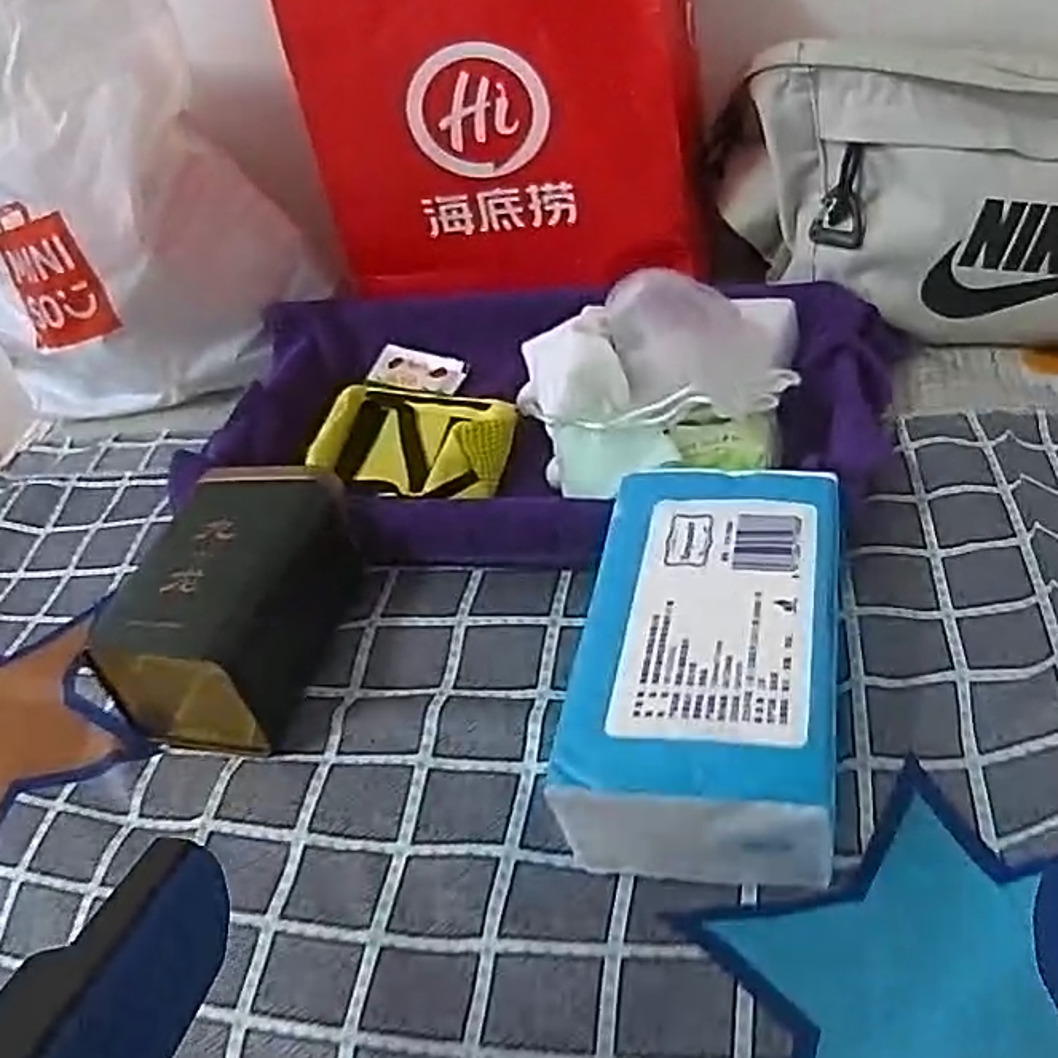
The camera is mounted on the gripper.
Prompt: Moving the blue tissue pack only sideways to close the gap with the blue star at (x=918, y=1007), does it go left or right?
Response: right

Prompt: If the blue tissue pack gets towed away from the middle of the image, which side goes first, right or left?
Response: right

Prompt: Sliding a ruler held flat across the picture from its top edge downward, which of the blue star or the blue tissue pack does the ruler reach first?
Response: the blue tissue pack

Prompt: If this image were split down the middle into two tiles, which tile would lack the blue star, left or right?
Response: left

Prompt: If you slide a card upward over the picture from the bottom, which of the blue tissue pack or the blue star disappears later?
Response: the blue tissue pack

